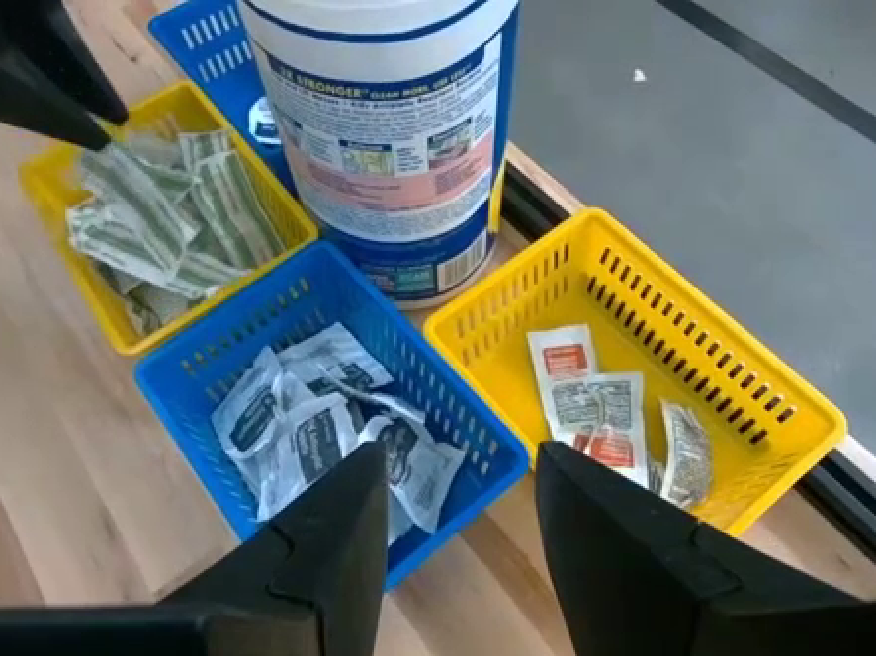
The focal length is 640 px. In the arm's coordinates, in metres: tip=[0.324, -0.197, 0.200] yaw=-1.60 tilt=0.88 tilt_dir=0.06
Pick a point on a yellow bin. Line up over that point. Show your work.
Yellow bin: pixel (754, 376)
Spot straight below the gripper: (477, 619)
Offset right in the picture ≈ 0.129 m
Offset up in the picture ≈ 0.096 m
Picture right, in the arm's axes = (cos(yaw), sin(yaw)) = (cos(-1.60), sin(-1.60)) = (-0.029, -1.000)
Picture up, in the arm's axes = (-sin(yaw), cos(yaw)) = (1.000, -0.029)
Move = offset right × picture right + offset up × picture up = 0.129 × (-0.029, -1.000) + 0.096 × (1.000, -0.029) = (0.092, -0.132) m
Target = tip + move = (0.324, -0.197) + (0.092, -0.132) = (0.416, -0.329) m
Distance to move = √(0.092² + (-0.132)²) = 0.161 m
Lined up before the move (within 0.02 m)? 0.161 ≥ 0.02, so no
